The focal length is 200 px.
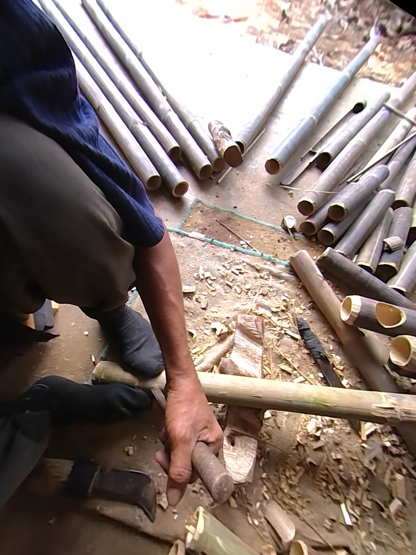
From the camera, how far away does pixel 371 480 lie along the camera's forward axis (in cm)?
42.8

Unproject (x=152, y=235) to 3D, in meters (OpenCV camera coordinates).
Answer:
(-0.063, -0.048, 0.232)

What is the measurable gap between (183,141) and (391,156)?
2.525 ft

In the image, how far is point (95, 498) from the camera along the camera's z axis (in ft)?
1.276

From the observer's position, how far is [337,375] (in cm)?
50.4

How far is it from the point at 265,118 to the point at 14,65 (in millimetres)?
986

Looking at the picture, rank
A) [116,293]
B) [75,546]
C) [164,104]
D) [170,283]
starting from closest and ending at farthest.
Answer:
[116,293]
[170,283]
[75,546]
[164,104]

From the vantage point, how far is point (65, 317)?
1.712 feet

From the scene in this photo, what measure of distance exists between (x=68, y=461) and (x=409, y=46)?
3.014 meters

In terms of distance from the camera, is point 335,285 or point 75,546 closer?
point 75,546

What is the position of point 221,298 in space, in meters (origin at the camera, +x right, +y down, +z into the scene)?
(0.037, 0.057, 0.571)

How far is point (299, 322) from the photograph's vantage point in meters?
0.540

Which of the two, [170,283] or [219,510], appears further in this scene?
[219,510]

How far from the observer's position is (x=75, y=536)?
378 millimetres

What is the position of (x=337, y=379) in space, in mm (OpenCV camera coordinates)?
(318, 248, 499)

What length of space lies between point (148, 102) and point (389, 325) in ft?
3.553

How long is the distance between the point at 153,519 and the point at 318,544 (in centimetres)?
31.3

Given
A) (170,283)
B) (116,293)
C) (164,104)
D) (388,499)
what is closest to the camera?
(116,293)

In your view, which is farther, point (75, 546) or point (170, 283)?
point (75, 546)

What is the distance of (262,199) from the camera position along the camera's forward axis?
0.717 metres

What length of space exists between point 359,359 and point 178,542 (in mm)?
523

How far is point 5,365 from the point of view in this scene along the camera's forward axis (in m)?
0.467

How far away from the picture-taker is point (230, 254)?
0.620 metres
